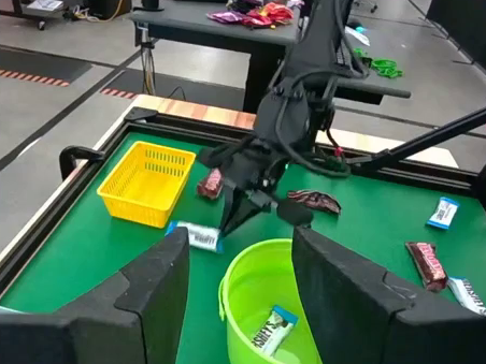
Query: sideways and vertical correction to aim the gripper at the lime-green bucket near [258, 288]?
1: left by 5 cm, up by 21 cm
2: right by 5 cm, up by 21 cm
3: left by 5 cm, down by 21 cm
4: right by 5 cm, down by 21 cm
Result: 4
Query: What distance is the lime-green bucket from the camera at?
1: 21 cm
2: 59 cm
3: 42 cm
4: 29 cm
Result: 3
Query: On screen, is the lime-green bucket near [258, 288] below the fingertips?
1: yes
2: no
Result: 1
